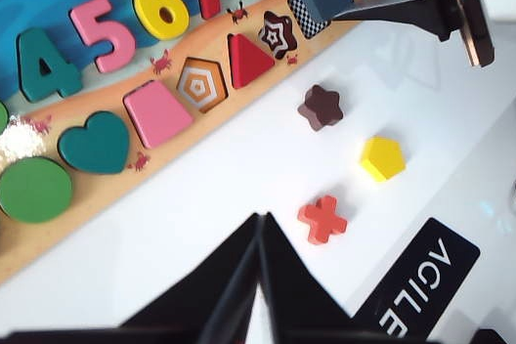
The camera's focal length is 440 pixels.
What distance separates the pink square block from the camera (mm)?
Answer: 286
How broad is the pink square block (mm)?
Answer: 33
